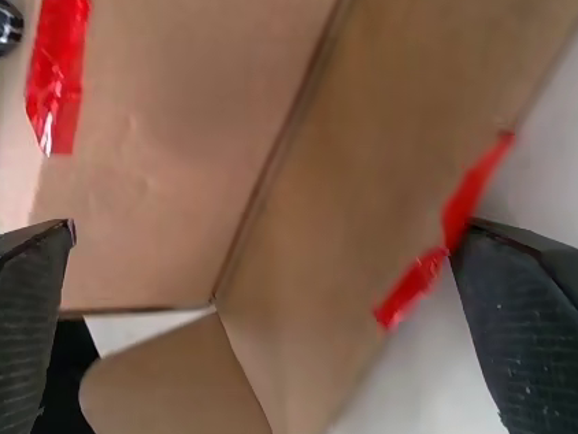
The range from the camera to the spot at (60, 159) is 105 mm.
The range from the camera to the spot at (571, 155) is 95 mm.
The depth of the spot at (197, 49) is 104 mm.
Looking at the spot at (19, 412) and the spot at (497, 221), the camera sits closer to the spot at (19, 412).
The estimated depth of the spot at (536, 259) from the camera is 77 mm.
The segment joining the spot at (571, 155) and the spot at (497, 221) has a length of 16 mm.
